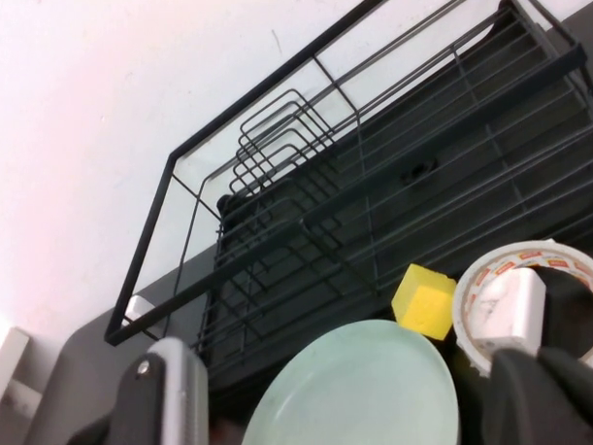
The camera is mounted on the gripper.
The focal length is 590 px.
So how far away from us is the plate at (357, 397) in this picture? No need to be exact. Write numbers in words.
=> forty-five centimetres
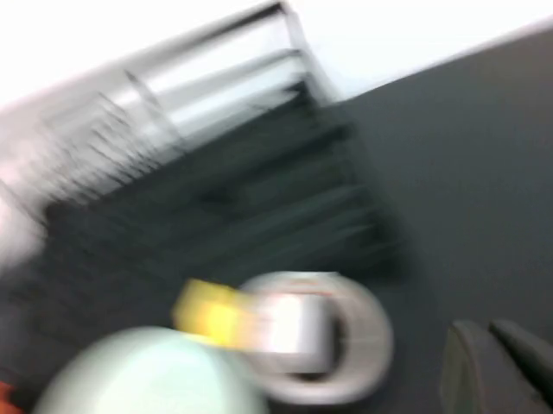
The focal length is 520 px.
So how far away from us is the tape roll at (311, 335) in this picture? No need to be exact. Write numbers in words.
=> forty centimetres
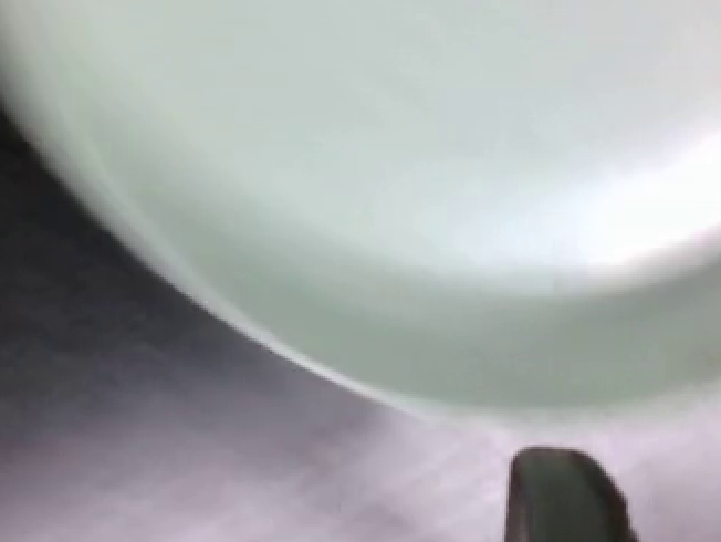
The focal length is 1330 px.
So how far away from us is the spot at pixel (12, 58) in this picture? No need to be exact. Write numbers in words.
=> twenty centimetres
